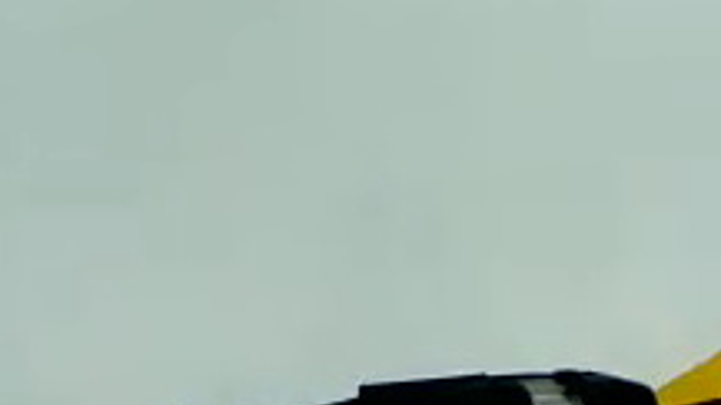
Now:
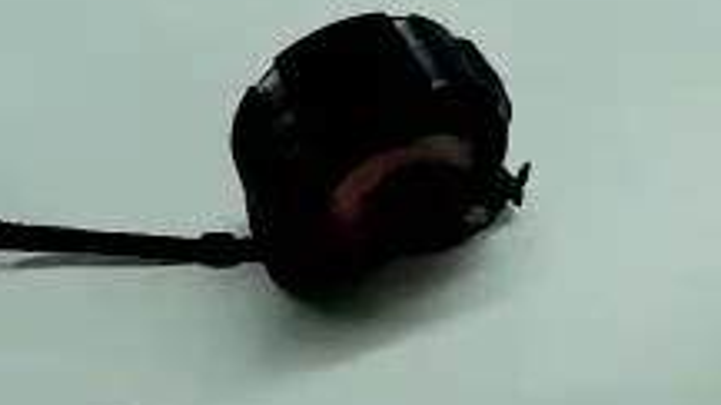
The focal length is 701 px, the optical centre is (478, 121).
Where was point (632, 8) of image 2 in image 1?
out of view
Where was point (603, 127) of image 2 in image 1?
out of view
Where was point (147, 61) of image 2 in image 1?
[161, 177]
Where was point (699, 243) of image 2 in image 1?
out of view
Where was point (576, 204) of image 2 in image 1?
out of view
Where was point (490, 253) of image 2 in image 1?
out of view
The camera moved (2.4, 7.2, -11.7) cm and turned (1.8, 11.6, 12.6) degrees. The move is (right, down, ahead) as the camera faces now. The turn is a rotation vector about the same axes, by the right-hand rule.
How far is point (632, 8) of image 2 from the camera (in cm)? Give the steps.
Match in image 1: out of view, so can't triangulate
Depth by eye ~ 42.2 cm
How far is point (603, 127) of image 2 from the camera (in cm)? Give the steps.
Match in image 1: out of view, so can't triangulate
Depth by eye ~ 33.0 cm
